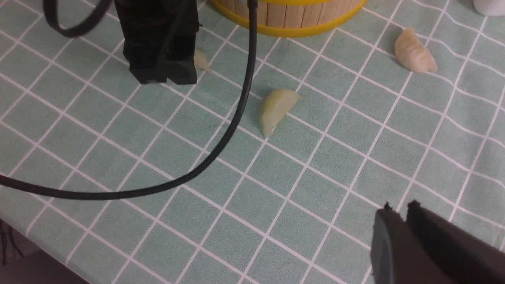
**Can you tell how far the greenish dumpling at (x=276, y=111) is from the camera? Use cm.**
35.7 cm

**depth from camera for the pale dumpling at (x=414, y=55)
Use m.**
0.379 m

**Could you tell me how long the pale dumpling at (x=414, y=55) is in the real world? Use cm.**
4.8 cm

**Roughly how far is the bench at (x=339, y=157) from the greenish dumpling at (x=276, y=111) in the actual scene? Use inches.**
3.1 in

